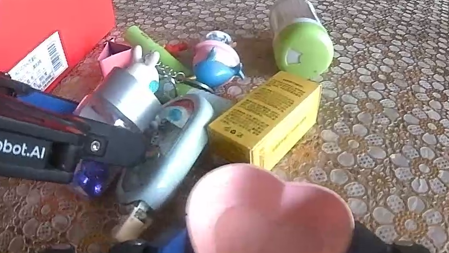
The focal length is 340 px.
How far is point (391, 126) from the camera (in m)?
0.231
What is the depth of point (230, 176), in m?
0.143
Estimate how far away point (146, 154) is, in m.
0.175
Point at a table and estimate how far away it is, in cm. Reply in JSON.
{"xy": [439, 155], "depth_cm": 21.2}
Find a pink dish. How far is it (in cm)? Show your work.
Location: (268, 233)
Edges: (191, 244), (346, 204)
Size in the image = sqrt((346 - 191)^2 + (244 - 204)^2) = 160 px
Real size ≈ 6.2 cm
Distance = focal length * real size / size in the image = 340 * 6.2 / 160 = 13.2 cm
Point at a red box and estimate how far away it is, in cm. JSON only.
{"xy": [28, 18], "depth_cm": 21.1}
